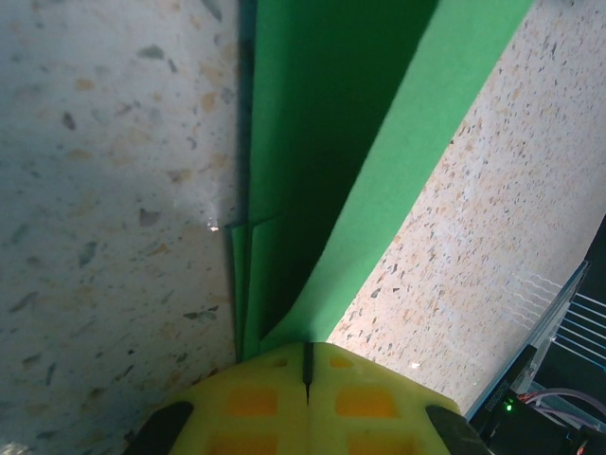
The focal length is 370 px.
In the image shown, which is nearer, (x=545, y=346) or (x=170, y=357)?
(x=170, y=357)

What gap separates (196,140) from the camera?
53mm

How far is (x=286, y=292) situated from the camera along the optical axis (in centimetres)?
7.6

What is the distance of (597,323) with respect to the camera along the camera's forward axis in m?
0.579

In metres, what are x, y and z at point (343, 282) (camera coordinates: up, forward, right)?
(-0.012, 0.084, 0.009)

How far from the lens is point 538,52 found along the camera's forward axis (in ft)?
0.407

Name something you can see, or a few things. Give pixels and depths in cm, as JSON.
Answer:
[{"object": "paper", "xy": [322, 142], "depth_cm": 6.1}]

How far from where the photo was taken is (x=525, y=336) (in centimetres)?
39.4

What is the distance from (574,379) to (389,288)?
73.0cm

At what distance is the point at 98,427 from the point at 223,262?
3.4cm

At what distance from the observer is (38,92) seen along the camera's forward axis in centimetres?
3.9

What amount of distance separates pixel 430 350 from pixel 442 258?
0.194ft

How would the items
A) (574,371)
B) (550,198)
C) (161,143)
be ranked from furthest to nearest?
(574,371)
(550,198)
(161,143)

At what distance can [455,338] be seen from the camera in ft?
0.643

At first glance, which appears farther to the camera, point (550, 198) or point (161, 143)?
point (550, 198)

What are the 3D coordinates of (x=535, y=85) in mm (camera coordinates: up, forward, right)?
(52, 134, 86)

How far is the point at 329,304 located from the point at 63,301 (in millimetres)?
54

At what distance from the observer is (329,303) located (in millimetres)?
86
